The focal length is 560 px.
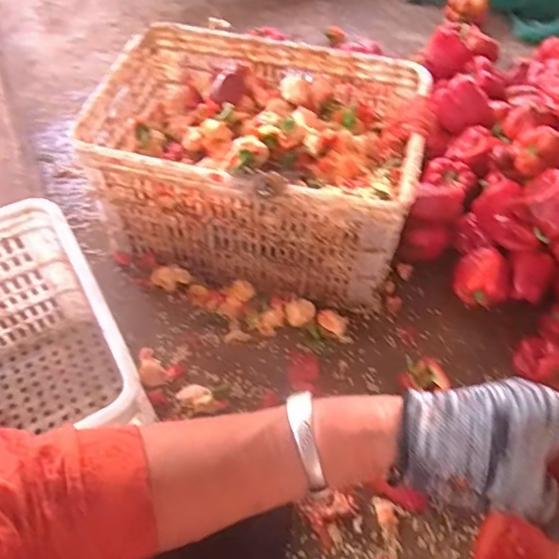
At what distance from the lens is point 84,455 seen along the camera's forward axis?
295 millimetres

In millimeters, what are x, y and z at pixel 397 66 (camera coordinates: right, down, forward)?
(210, -378, 985)

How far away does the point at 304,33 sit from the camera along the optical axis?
1517 mm

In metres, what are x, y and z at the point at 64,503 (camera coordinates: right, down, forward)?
(-0.108, 0.112, 0.278)

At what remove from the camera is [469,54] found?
1251mm

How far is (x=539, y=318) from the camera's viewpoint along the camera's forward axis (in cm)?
101.8

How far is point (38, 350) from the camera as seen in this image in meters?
0.95

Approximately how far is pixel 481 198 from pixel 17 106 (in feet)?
3.48

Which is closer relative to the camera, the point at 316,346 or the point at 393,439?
the point at 393,439

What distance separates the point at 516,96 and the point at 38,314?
109.7 centimetres

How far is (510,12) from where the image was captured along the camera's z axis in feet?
5.13

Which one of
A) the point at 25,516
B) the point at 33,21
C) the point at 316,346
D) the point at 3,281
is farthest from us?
the point at 33,21

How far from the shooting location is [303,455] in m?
0.29

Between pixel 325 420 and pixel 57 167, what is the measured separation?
1084mm

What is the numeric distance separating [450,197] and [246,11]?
1045 millimetres

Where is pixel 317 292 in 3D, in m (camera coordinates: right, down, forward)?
(0.068, 0.023, 1.003)

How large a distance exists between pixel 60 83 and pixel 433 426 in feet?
4.74

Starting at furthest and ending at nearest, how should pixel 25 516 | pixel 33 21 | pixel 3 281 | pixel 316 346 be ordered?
pixel 33 21, pixel 316 346, pixel 3 281, pixel 25 516

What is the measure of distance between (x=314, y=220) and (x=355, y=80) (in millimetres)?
336

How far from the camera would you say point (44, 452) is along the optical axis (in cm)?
29.2

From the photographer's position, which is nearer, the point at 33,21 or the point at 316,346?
the point at 316,346

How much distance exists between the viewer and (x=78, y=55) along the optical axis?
1500 mm

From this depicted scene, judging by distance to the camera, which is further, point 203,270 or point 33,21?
point 33,21
